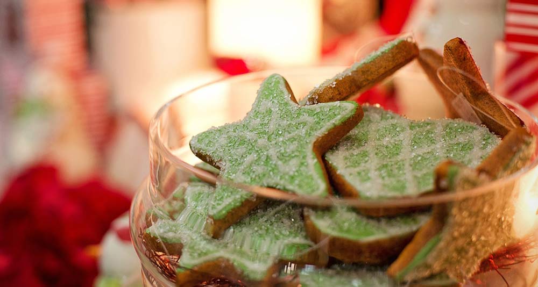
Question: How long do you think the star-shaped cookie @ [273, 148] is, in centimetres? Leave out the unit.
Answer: 6.4

